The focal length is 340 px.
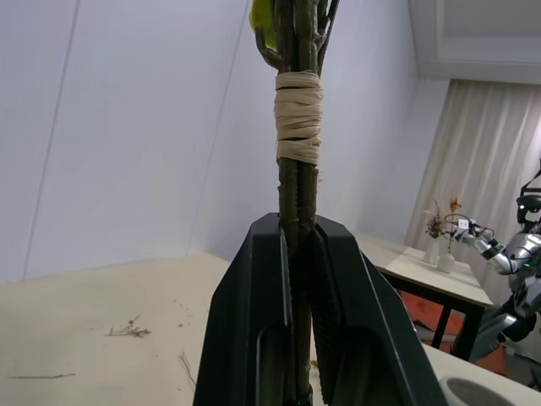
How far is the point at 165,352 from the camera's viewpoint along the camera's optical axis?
0.427 meters

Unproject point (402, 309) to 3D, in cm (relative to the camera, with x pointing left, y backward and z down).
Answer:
(-2.5, -6.3, 2.0)

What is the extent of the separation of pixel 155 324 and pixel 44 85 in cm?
37.9

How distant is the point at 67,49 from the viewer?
1.579ft

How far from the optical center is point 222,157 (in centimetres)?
82.5

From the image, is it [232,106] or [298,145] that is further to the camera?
[232,106]

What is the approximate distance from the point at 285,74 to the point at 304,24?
0.042ft

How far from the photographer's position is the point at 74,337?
1.326 feet

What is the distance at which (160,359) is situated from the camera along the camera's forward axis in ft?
1.345

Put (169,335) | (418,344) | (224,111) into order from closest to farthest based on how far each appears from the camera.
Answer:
(418,344) < (169,335) < (224,111)

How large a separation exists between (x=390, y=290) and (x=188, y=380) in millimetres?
396

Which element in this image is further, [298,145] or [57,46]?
[57,46]

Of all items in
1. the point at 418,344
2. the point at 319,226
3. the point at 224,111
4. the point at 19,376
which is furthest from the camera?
the point at 224,111

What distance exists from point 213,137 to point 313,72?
2.368ft

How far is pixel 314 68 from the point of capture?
8.5cm

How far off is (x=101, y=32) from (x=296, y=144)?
56.4 centimetres

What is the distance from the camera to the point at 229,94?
30.82 inches

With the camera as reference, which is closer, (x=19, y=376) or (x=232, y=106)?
(x=19, y=376)

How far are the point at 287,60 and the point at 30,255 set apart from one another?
592 mm

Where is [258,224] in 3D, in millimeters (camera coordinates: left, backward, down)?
(3, -82, 5)

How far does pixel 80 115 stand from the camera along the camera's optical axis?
1.718ft

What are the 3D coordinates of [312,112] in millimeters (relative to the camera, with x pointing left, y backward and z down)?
(-11, -84, -23)

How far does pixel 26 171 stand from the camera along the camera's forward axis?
19.32 inches
